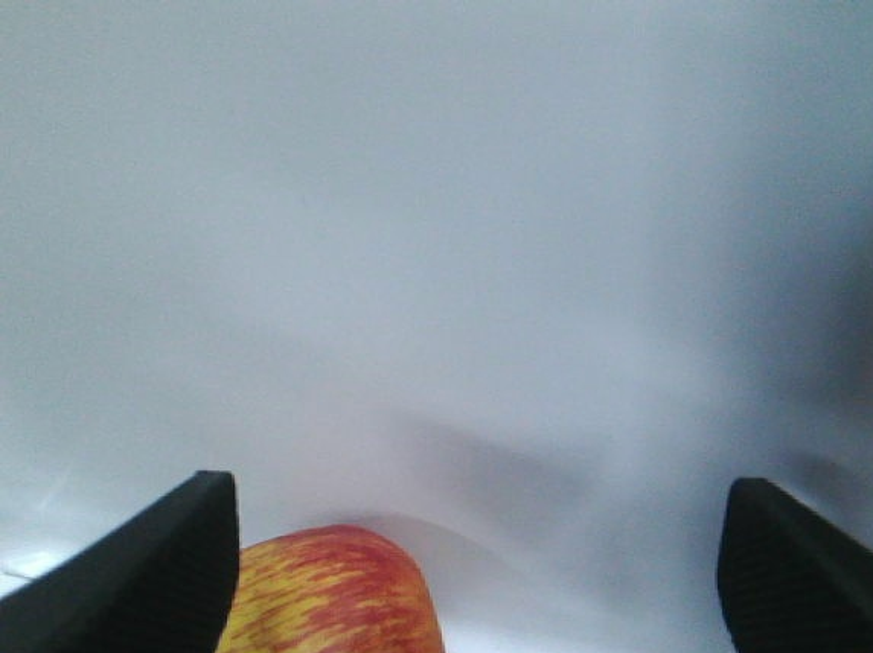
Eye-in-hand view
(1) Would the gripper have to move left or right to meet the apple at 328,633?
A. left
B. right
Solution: A.
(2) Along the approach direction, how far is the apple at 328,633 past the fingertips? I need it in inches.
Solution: 0.7 in
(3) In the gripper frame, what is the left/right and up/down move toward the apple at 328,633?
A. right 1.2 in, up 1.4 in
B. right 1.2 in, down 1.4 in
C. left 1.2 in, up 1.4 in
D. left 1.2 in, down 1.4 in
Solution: D.
